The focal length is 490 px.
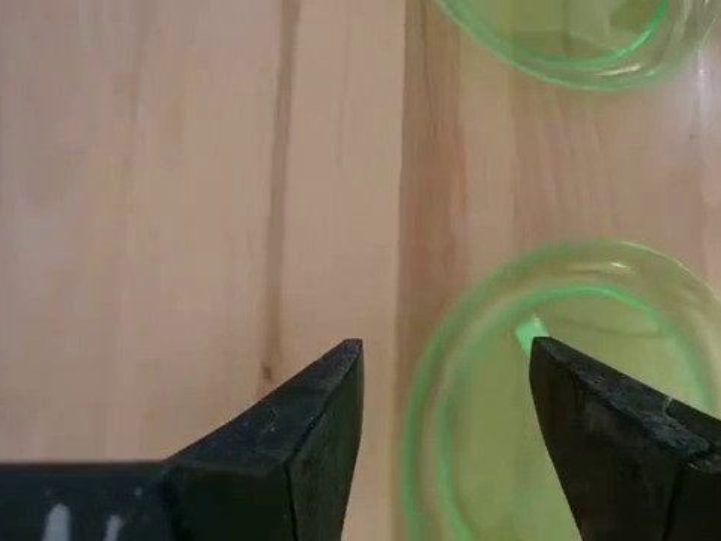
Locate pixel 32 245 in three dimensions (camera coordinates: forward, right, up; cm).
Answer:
(16.9, -10.7, 0.8)

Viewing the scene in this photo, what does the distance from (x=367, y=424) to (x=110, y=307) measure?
0.097 m

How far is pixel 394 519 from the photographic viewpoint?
0.177 metres

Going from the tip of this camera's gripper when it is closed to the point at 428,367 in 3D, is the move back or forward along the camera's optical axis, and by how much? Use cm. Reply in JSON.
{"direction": "forward", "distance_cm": 7.7}

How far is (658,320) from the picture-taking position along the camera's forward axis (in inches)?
7.97

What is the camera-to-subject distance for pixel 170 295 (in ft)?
0.570

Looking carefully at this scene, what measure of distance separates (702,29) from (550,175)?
11.6 cm

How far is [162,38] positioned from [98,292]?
0.093m

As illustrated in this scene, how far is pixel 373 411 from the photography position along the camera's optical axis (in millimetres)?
180

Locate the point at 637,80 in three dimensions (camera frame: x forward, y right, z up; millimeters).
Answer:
(212, 128, 88)

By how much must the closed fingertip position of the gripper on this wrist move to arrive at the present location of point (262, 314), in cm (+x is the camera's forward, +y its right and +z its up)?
(7.0, -5.5, 0.4)

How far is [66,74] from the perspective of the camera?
176mm

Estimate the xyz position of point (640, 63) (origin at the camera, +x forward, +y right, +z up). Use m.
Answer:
(0.213, 0.130, 0.096)

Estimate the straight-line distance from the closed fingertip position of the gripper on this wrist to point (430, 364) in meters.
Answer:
0.079

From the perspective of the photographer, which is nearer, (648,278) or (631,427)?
(631,427)

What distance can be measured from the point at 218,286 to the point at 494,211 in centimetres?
11.1

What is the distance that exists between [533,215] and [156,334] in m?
0.151

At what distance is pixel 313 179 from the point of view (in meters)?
0.185

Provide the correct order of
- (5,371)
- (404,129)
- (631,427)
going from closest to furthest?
(631,427), (5,371), (404,129)

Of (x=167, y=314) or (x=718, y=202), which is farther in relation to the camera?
(x=718, y=202)

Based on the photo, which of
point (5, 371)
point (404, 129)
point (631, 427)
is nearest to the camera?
point (631, 427)

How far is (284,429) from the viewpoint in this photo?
6.5cm

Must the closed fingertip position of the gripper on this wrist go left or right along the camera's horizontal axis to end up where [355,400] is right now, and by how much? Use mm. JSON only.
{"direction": "left", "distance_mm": 21}

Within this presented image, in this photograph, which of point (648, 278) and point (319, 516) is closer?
point (319, 516)

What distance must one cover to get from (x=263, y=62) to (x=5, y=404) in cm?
14.5

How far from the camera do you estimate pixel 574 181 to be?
20.2cm

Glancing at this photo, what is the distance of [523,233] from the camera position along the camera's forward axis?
196mm
